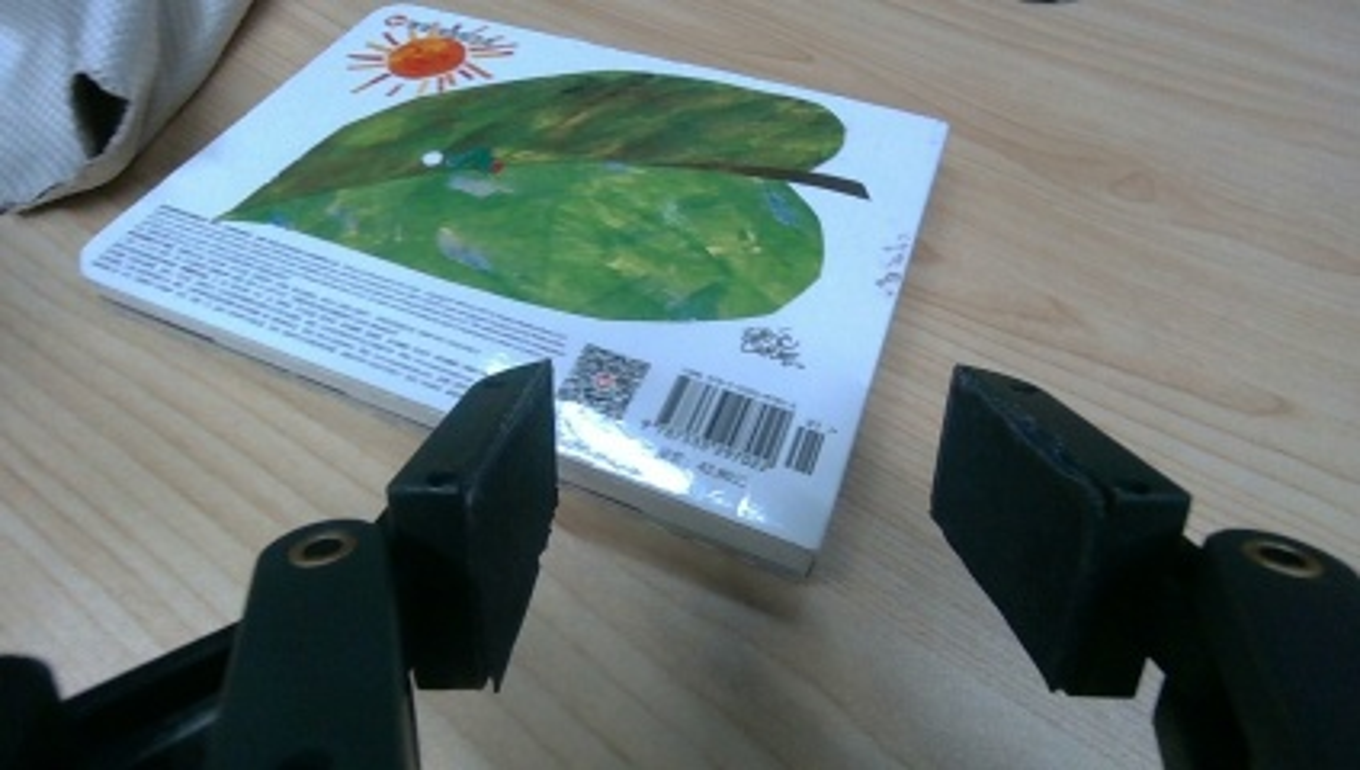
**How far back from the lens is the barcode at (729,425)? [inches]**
5.3

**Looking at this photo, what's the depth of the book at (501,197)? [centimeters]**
16.9

